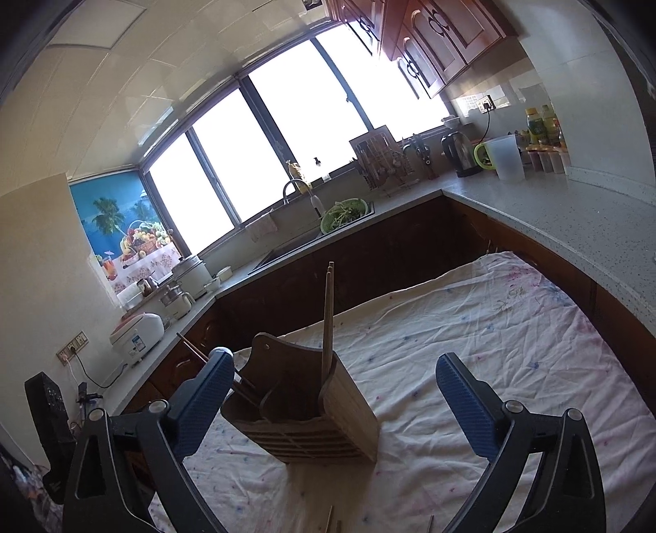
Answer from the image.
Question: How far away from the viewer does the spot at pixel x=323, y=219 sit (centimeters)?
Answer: 150.0 centimeters

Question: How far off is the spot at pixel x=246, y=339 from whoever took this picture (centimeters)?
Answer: 157.5 centimeters

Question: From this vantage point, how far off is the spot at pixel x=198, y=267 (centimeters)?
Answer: 171.5 centimeters

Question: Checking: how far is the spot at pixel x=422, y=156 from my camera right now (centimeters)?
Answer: 129.9 centimeters

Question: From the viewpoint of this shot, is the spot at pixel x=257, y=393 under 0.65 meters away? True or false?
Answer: true

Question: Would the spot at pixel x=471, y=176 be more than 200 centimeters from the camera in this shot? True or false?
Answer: false

